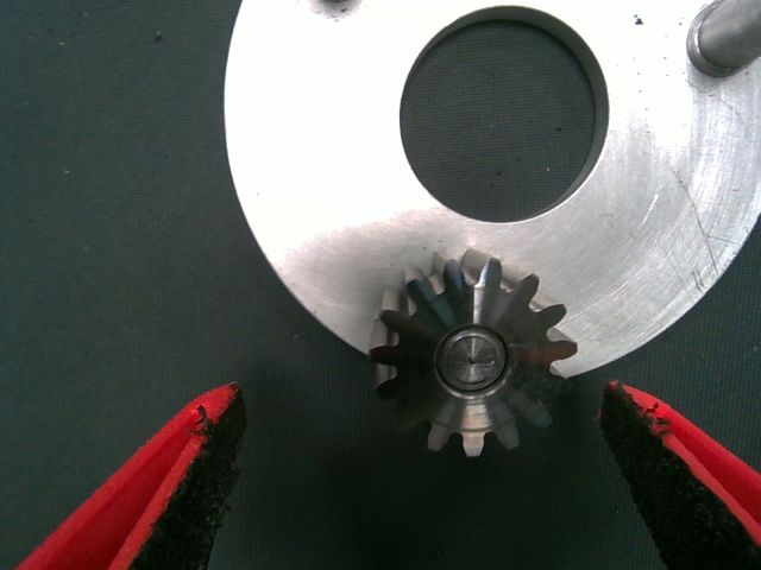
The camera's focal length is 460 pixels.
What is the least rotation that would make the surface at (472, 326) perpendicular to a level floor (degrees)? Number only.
82
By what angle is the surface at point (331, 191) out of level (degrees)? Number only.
1
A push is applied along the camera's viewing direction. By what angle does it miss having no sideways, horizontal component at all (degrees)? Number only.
8
